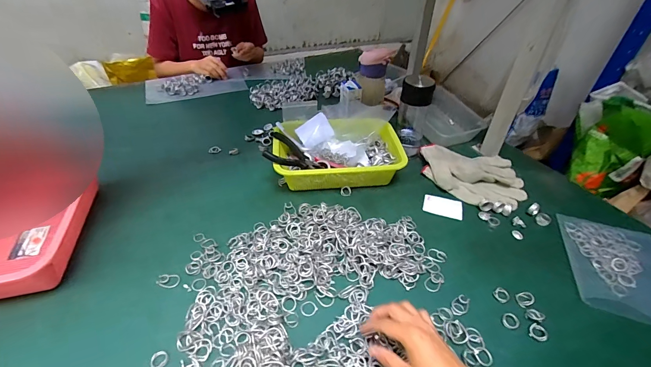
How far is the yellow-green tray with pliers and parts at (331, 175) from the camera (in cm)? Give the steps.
Endpoints: (272, 164), (408, 159)
True size ≈ 29.7 cm
Apparent size = √((408 − 272)² + (164 − 159)²) = 136 px
Focal length ≈ 320 px
Depth = focal length × true size ÷ apparent size = 320 × 29.7 ÷ 136 = 69.9 cm
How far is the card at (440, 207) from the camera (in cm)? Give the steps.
Endpoints: (423, 203), (462, 211)
True size ≈ 8.2 cm
Apparent size = √((462 − 423)² + (211 − 203)²) = 40 px
Depth = focal length × true size ÷ apparent size = 320 × 8.2 ÷ 40 = 65.6 cm
